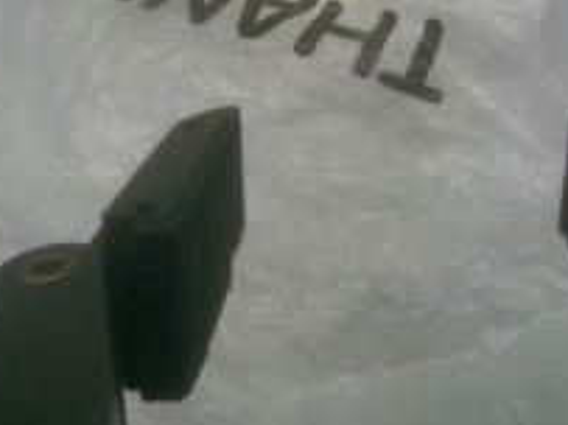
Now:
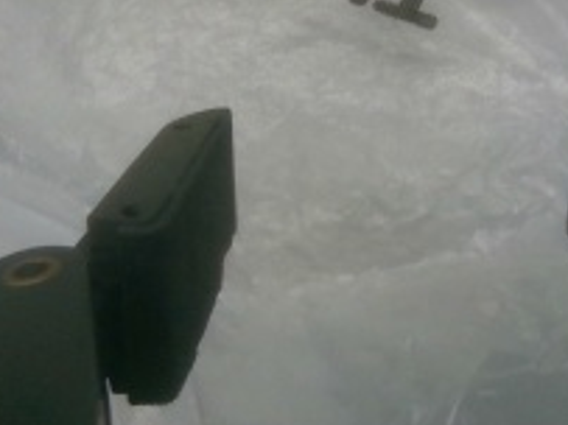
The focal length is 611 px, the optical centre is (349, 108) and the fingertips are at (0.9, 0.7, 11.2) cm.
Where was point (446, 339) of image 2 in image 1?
out of view
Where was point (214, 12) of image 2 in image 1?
[212, 80]
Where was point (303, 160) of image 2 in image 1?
[305, 246]
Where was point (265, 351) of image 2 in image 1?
out of view
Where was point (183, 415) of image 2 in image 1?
out of view
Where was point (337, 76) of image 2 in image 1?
[339, 153]
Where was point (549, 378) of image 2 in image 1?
out of view
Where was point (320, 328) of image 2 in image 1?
out of view
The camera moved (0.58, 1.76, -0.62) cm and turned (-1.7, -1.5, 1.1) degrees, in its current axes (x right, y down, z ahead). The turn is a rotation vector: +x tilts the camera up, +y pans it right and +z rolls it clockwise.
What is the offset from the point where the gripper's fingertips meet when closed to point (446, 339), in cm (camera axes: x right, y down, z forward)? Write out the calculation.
Match in image 1: out of view, so can't triangulate
Depth ≈ 14.5 cm
Right of the camera = (x - centre x) * depth / focal length = (446 - 349) * 14.5 / 611 = 2.3 cm
Down from the camera = (y - centre y) * depth / focal length = (339 - 108) * 14.5 / 611 = 5.5 cm
From the fingertips = (right, down, depth) - fingertips = (2.3, 5.5, 14.5) - (0.9, 0.7, 11.2) = (1.4, 4.8, 3.3) cm
Between the fingers? no
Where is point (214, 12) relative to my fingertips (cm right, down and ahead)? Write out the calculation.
Match in image 1: (212, 80)
Lens distortion: small
Without the rotation = (212, 80) rotated by (1.7, 1.5, -1.1) degrees = (228, 64)
Parallax in y = 64 - 12 = 52 px
Pixels from centre = 64 - 108 = -44 px
Depth = (focal length * move down - pixels from centre * move ahead) / parallax = (611 * 1.76 - (-44) * (-0.62)) / 52 = (1075.36 - 27.28) / 52 = 1048.08 / 52 = 20.2 cm
Right of the camera = (x - centre x) * depth / focal length = (214 - 349) * 20.2 / 611 = -4.5 cm
Down from the camera = (y - centre y) * depth / focal length = (12 - 108) * 20.2 / 611 = -3.2 cm
From the fingertips = (right, down, depth) - fingertips = (-4.5, -3.2, 20.2) - (0.9, 0.7, 11.2) = (-5.4, -3.9, 9.0) cm
Between the fingers? no
